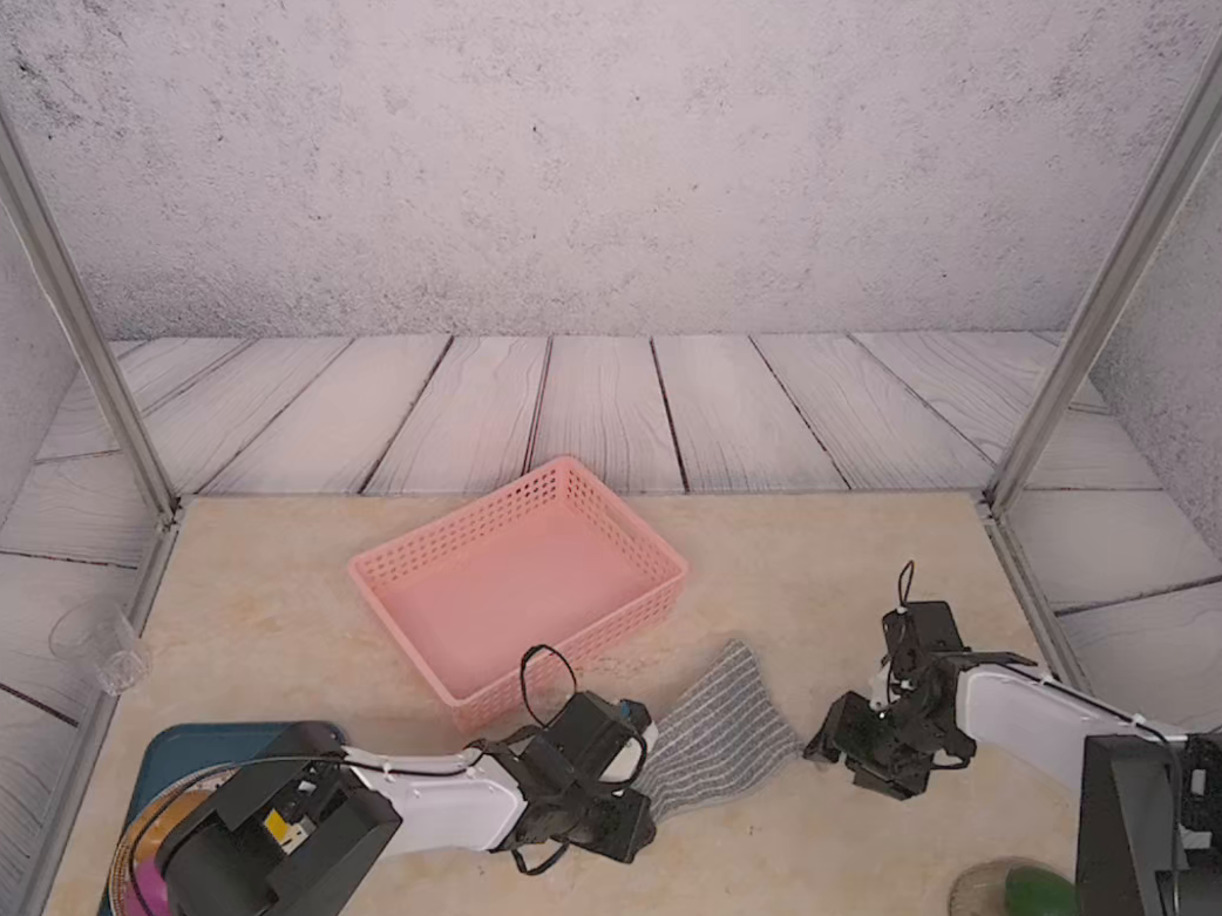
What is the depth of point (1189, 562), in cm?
92.5
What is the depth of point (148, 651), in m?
1.07
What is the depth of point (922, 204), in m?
0.96
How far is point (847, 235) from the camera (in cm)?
98.5
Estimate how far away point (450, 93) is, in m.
0.87
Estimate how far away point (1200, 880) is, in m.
0.48
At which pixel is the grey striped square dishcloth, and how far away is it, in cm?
(718, 725), 93.0 cm
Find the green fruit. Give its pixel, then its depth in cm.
(1037, 901), 85.9 cm
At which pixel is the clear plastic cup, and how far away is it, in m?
(95, 638), 1.043 m
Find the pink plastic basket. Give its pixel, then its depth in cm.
(551, 560), 114.3 cm
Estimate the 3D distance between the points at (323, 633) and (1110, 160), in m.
1.01
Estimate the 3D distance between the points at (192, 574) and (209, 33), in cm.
62.6
